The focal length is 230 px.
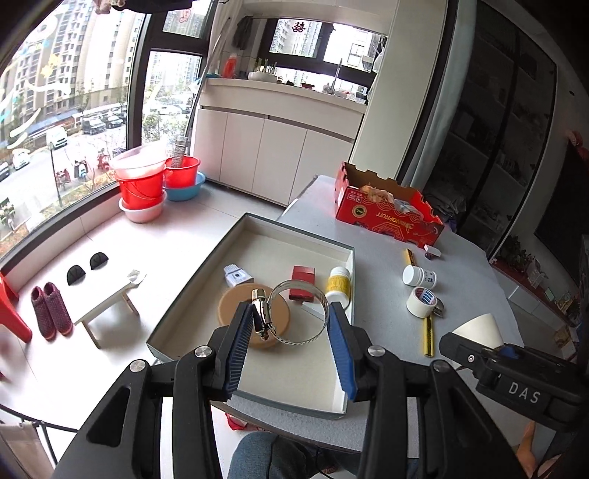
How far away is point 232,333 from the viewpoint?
0.090 meters

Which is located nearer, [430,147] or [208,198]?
[430,147]

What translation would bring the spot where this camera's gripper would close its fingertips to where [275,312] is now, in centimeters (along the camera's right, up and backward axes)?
(-1.5, -3.5, -12.2)

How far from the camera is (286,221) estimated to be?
18.55 inches

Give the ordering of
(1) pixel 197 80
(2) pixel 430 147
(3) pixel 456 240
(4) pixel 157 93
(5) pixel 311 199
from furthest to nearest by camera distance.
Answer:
(1) pixel 197 80
(4) pixel 157 93
(2) pixel 430 147
(3) pixel 456 240
(5) pixel 311 199

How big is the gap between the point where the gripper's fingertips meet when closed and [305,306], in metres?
0.171

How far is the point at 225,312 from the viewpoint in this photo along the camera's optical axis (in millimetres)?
235

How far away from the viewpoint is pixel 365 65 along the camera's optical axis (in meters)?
1.220

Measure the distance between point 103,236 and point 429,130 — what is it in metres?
1.807

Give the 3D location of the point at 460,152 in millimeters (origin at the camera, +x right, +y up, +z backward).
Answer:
(1149, 663, -1086)

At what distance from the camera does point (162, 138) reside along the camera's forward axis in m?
1.313

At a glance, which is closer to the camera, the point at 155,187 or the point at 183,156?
the point at 155,187

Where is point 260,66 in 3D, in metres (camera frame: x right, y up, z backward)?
(-0.196, 1.292, -1.178)

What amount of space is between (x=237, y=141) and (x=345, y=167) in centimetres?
103.5

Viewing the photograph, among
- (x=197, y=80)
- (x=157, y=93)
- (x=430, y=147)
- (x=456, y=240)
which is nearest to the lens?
(x=456, y=240)

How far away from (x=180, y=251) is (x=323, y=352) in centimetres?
102.1

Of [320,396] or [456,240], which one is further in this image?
[456,240]

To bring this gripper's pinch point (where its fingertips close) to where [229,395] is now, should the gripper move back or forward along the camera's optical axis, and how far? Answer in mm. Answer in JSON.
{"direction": "back", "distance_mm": 65}

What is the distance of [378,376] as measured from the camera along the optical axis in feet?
0.212

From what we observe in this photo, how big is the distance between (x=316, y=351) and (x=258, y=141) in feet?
4.513

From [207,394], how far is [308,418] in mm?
185

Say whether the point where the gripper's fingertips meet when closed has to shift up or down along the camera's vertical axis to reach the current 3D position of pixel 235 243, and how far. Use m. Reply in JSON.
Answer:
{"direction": "up", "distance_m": 0.049}

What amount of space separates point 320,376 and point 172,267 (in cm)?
96.1

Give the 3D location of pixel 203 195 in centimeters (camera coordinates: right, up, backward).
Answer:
(-61.8, 40.5, -152.8)

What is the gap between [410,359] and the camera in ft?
0.881

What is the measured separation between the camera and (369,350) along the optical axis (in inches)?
3.05

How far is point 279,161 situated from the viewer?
1362mm
